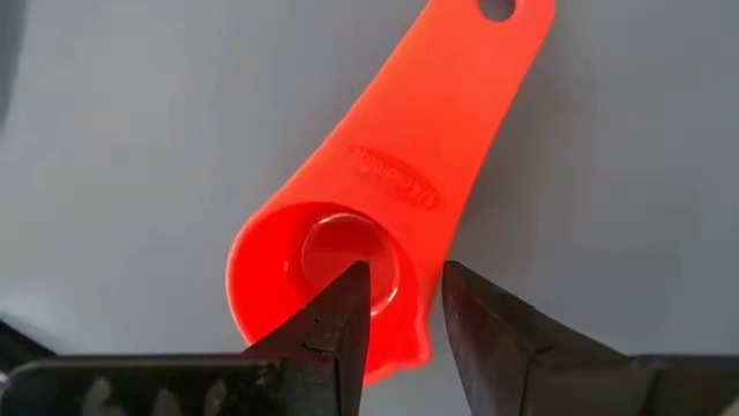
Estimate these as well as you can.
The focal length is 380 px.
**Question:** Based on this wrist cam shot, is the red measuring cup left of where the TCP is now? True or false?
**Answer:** true

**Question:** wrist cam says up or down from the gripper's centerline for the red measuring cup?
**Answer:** up

